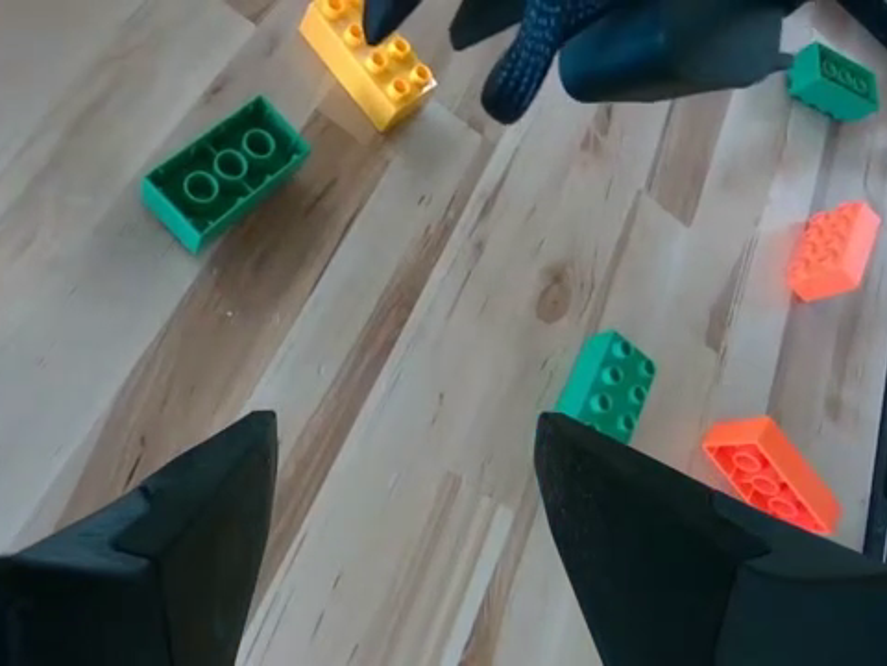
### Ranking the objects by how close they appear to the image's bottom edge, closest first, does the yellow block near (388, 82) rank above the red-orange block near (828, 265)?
No

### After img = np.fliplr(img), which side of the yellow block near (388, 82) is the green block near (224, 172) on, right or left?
Right

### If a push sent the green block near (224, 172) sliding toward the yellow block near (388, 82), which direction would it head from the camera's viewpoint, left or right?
Right

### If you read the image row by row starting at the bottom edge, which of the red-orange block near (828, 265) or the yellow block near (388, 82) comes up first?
The red-orange block

